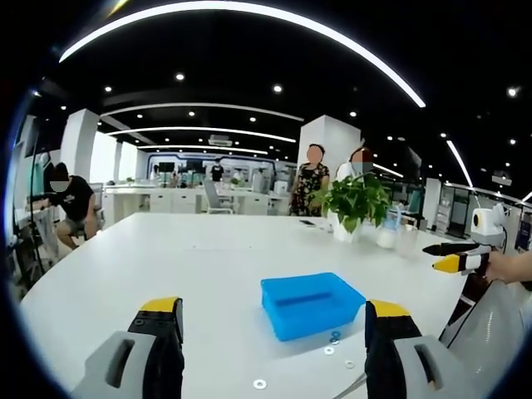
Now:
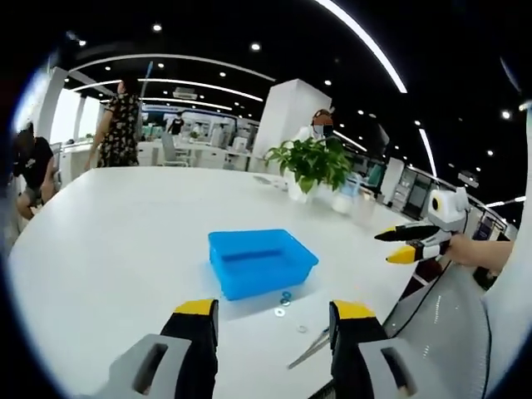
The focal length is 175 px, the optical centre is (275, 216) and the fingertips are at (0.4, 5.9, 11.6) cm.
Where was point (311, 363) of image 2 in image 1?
[356, 395]
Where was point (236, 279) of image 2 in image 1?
[288, 322]
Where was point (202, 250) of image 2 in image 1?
[253, 296]
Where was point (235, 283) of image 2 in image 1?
[288, 326]
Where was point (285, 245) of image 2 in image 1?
[334, 288]
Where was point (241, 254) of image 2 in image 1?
[293, 299]
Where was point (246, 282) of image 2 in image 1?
[297, 323]
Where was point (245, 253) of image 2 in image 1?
[296, 298]
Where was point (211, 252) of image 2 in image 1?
[263, 297]
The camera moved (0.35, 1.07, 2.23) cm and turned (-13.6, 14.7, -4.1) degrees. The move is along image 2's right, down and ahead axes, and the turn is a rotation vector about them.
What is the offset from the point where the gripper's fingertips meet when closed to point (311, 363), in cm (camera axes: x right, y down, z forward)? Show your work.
Match in image 1: (356, 395)
Lens distortion: too large to triangulate
Depth by eye: about 16.2 cm
Right of the camera: about 4.5 cm
Down from the camera: about 18.7 cm
From the fingertips = (right, down, depth) - fingertips = (4.5, 18.7, 16.2) - (0.4, 5.9, 11.6) = (4.1, 12.8, 4.6) cm
Is that point where the fingertips would close? no
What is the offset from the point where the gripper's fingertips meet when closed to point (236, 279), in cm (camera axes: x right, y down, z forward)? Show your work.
Match in image 1: (288, 322)
Lens distortion: too large to triangulate
Depth by eye: about 21.7 cm
Right of the camera: about -5.2 cm
Down from the camera: about 8.3 cm
From the fingertips = (right, down, depth) - fingertips = (-5.2, 8.3, 21.7) - (0.4, 5.9, 11.6) = (-5.6, 2.4, 10.1) cm
Is that point where the fingertips would close? no
